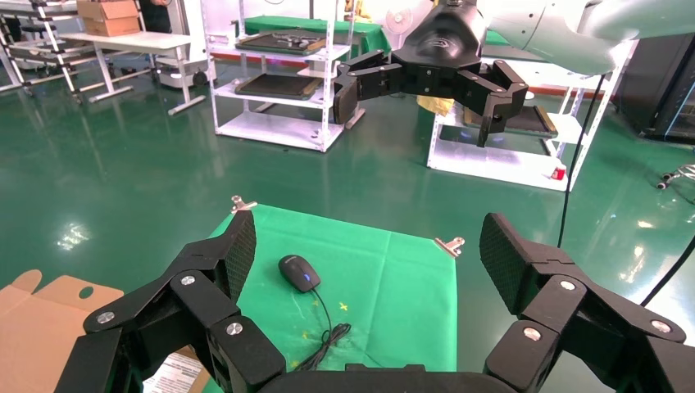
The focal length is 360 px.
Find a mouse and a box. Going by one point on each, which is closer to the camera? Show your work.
Mouse: at (297, 272), depth ≈ 72.5 cm
Box: at (44, 314), depth ≈ 64.6 cm
Comparison: 64.6 < 72.5
Closer: box
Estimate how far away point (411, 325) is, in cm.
68.3
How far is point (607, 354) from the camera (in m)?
0.10
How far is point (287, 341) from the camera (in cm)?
63.3
